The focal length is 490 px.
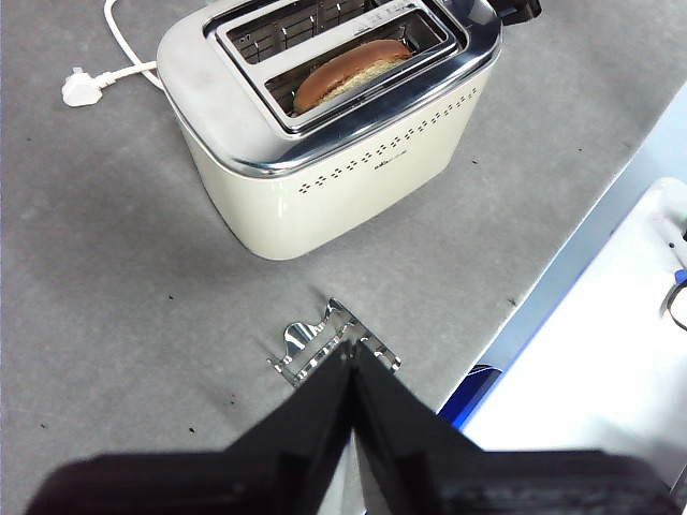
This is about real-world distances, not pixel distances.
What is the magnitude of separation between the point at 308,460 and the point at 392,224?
441 millimetres

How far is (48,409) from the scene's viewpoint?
0.417 meters

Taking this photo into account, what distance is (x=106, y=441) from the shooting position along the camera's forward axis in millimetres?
412

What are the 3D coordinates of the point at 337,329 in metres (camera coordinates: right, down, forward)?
(-0.013, 0.068, 0.462)

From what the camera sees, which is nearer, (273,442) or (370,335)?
(273,442)

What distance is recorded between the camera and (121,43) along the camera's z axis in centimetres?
55.4

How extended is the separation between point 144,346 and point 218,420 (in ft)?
0.315

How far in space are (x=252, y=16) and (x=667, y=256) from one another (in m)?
0.470

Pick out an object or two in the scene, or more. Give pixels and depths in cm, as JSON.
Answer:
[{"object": "rack", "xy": [306, 352], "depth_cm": 45.2}]

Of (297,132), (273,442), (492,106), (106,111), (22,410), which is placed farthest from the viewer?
(492,106)

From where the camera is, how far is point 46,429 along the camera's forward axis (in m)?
0.411

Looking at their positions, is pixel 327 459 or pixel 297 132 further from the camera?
pixel 297 132

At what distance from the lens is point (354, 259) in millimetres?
490

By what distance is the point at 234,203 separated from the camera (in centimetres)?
37.4

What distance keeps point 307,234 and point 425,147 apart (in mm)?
127

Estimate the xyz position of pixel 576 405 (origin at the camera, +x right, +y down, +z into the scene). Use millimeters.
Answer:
(209, 136, 455)

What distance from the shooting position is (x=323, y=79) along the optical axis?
338 mm

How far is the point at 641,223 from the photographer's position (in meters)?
0.531
